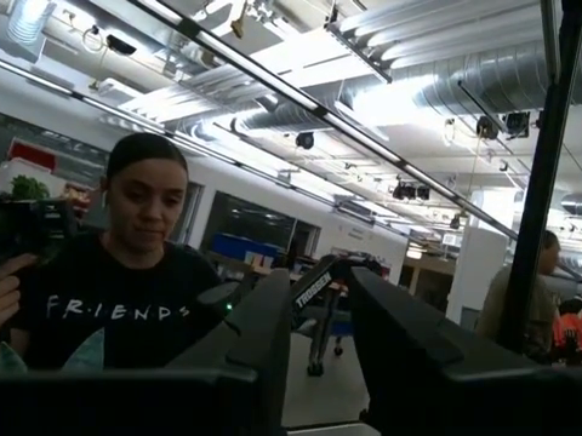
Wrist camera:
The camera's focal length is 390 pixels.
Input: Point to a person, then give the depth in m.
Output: x=120, y=285, 0.71m
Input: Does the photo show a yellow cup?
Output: no
